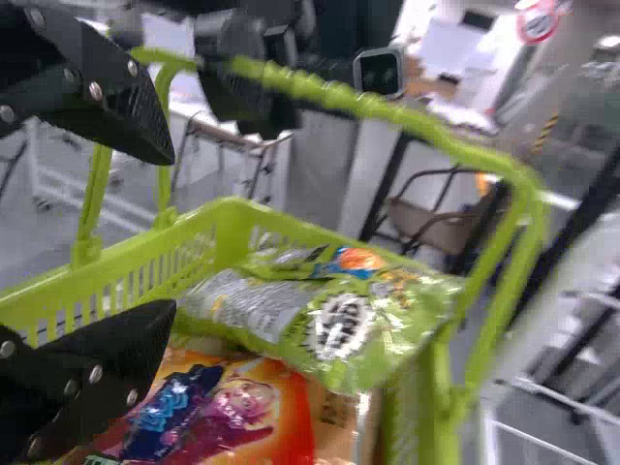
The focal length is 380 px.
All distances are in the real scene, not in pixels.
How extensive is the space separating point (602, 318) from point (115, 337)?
1.93 metres

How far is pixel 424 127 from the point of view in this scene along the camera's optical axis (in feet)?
0.69

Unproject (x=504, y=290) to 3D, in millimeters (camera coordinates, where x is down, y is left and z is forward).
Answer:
(34, -106, 212)

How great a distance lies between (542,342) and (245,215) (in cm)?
30.9

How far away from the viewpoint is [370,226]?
1.33 metres

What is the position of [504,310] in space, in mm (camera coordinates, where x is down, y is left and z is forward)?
(44, -105, 210)

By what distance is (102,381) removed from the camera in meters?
0.12

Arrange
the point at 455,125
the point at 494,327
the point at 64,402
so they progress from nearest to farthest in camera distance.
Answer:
the point at 64,402, the point at 494,327, the point at 455,125

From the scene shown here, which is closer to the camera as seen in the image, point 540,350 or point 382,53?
point 540,350

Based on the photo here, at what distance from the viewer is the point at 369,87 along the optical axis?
0.36 meters

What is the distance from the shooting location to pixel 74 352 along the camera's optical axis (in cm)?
11.6

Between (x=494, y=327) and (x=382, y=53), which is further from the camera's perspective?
(x=382, y=53)

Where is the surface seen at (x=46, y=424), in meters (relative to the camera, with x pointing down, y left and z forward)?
(0.056, 0.077, 0.109)

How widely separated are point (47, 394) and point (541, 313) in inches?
9.03

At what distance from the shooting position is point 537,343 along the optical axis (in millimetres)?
220

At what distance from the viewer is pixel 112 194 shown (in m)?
2.06

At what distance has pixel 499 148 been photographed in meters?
1.07

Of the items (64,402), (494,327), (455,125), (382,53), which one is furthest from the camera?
(455,125)

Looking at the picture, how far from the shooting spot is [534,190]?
20.7cm

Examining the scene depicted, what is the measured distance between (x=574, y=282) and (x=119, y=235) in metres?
1.92

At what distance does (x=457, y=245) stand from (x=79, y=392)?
1581mm

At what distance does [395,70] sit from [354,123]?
107.7 centimetres
